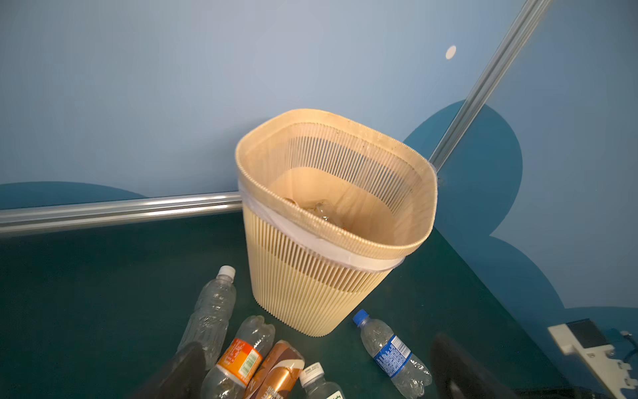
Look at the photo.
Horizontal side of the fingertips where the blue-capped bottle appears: right
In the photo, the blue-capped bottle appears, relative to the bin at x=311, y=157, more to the right.
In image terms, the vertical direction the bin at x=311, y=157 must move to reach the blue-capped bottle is down.
